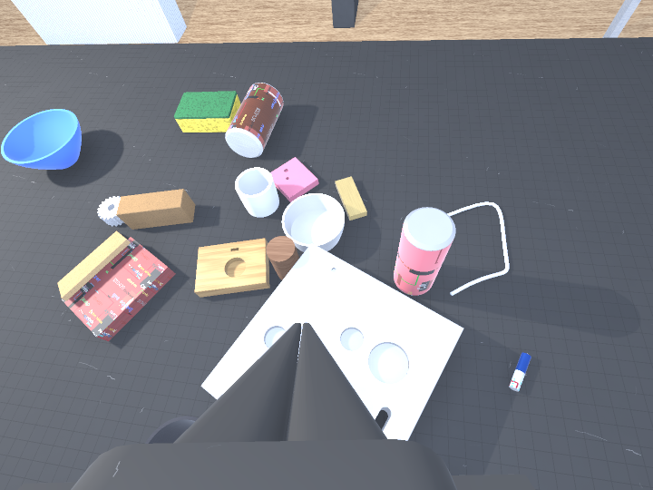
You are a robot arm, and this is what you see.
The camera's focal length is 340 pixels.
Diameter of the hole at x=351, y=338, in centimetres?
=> 2.6 cm
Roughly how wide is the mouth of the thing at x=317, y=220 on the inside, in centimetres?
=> 8.3 cm
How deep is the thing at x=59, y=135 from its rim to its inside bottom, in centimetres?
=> 5.7 cm
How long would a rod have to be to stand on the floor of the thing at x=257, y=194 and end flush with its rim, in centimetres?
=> 5.1 cm
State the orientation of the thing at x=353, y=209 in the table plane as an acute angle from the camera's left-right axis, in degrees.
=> 73 degrees
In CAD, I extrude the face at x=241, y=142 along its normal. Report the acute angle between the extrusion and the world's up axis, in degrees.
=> 90 degrees
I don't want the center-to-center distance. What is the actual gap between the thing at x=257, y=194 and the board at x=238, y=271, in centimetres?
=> 5.0 cm
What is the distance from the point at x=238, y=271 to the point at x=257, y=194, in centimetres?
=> 11.4 cm
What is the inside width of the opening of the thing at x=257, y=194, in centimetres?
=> 4.7 cm
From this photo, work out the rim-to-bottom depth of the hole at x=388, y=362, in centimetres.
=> 0.7 cm
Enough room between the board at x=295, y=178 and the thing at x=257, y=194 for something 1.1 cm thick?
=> nope
